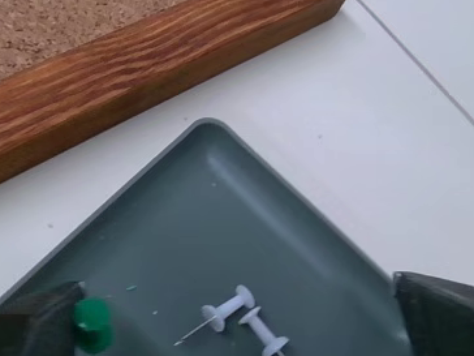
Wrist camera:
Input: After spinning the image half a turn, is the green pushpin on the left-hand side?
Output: no
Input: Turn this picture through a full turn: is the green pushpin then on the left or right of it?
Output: left
